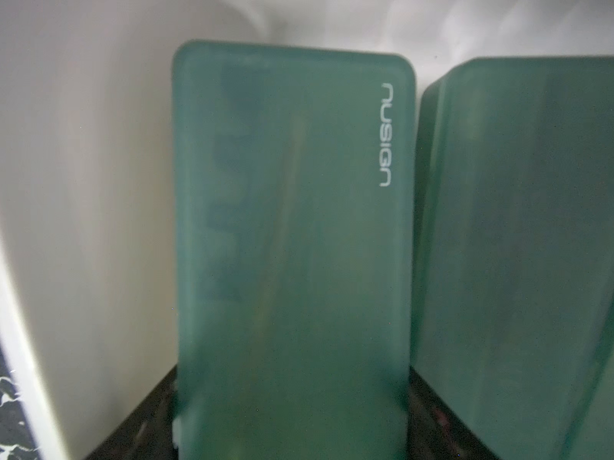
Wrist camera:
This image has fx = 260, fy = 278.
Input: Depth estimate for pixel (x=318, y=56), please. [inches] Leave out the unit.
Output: 2.7
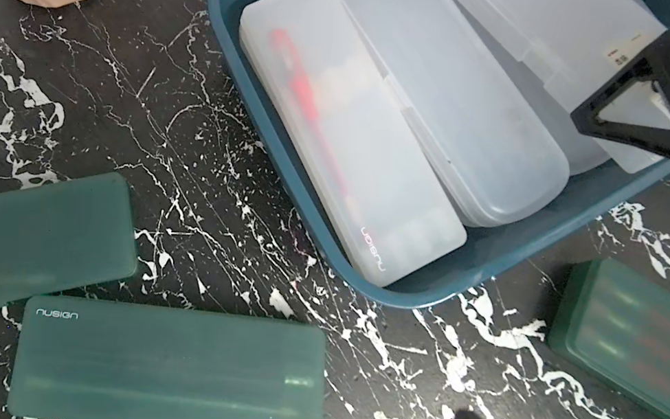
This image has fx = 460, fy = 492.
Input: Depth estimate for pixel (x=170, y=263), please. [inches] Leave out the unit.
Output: 12.4
